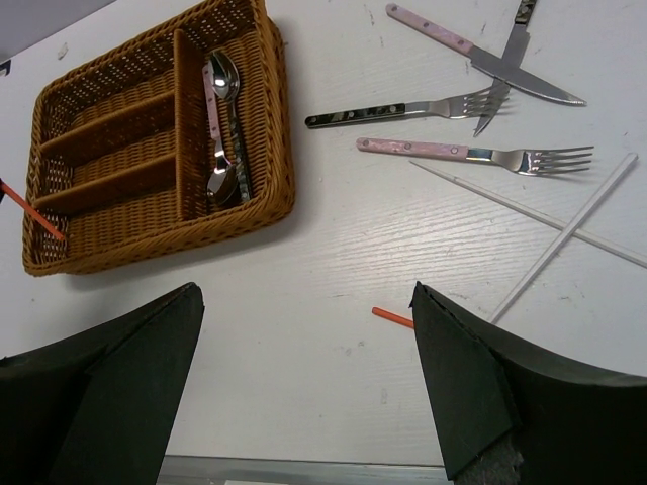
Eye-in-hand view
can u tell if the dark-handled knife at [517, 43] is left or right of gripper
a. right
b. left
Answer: a.
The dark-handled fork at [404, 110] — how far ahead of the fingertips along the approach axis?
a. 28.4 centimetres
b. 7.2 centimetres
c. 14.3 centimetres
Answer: a.
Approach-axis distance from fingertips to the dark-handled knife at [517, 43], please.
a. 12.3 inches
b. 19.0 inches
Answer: a.
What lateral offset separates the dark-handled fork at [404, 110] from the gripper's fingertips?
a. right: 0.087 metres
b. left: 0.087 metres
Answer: a.
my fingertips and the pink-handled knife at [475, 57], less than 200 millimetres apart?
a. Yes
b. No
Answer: b.
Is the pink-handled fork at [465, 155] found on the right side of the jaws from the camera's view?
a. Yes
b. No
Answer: a.
